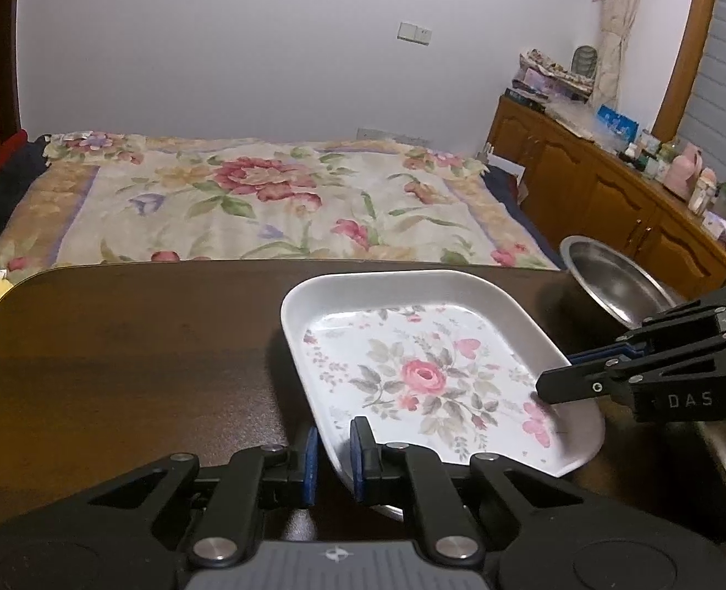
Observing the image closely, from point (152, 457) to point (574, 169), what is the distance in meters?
1.896

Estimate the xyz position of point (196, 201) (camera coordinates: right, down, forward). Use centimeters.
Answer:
(-36.2, -21.2, 83.1)

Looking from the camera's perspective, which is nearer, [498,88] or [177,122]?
[177,122]

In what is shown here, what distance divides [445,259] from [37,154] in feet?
3.503

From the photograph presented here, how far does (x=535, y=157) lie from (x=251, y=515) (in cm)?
211.6

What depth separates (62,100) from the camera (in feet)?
4.621

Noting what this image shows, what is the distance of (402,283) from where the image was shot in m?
0.247

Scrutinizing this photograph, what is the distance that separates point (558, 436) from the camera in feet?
0.636

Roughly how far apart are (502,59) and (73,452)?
2423 mm

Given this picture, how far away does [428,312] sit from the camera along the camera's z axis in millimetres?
253

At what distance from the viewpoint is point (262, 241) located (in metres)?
0.763

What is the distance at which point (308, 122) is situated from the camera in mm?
1926

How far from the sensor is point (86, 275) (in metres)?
0.217

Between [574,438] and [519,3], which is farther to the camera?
[519,3]

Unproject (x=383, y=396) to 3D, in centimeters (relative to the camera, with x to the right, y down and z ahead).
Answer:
(1.0, 4.9, 19.2)

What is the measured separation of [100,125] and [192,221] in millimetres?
1417

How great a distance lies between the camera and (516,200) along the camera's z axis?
53.07 inches

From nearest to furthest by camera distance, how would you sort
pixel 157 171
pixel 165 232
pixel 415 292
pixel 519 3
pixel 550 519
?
pixel 550 519 < pixel 415 292 < pixel 165 232 < pixel 157 171 < pixel 519 3

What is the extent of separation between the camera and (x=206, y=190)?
0.880 m

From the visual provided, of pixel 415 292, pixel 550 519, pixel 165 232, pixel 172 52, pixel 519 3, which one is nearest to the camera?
pixel 550 519

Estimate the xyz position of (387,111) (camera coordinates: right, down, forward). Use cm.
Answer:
(13.7, -96.4, 199.6)

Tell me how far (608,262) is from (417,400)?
9.85 inches

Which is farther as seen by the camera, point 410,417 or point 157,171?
point 157,171
